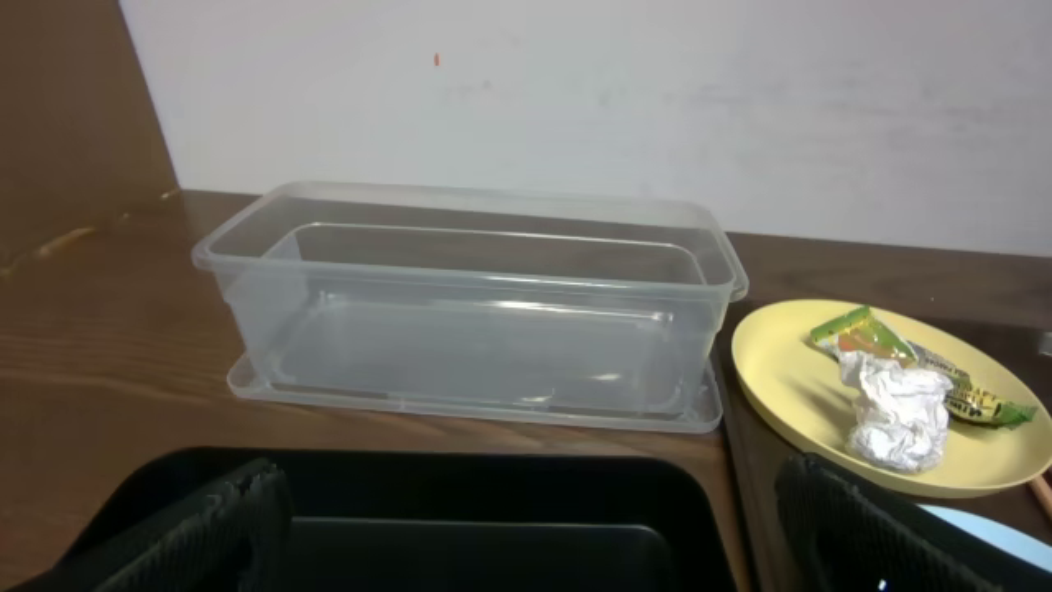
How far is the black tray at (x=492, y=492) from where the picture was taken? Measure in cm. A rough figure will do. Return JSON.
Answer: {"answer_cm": 27}
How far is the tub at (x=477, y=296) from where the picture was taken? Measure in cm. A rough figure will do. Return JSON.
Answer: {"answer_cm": 31}
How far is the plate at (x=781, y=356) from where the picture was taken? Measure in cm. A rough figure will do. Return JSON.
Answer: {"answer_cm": 39}
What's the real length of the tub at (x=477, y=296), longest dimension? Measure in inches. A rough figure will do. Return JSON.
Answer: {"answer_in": 11}
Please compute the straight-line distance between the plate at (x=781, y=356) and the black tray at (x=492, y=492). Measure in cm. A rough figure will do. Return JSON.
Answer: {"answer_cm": 25}
